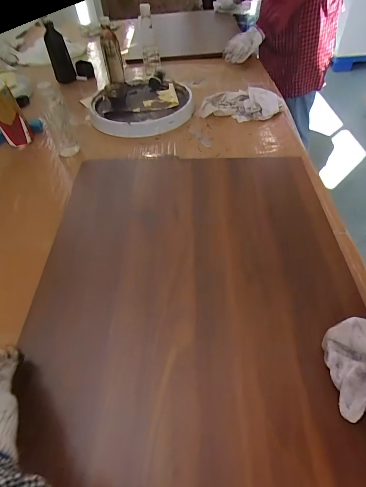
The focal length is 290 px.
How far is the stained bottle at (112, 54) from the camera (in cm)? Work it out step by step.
Opposite edges: (106, 25), (117, 83)
Physical span ≈ 19.8 cm
Span in pixels = √((117 − 106)² + (83 − 25)²) = 59 px
Depth = focal length × physical span / span in pixels = 290 × 19.8 / 59 = 97.3 cm
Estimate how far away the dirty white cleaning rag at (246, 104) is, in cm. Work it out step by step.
Opposite edges: (198, 110), (284, 103)
Physical span ≈ 24.8 cm
Span in pixels = √((284 − 198)² + (110 − 103)²) = 86 px
Depth = focal length × physical span / span in pixels = 290 × 24.8 / 86 = 83.6 cm
